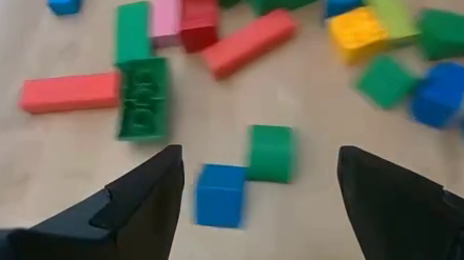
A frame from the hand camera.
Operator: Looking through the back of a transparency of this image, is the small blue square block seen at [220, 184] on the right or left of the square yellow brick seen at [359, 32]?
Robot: right
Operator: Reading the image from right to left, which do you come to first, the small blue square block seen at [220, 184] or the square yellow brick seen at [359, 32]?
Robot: the square yellow brick
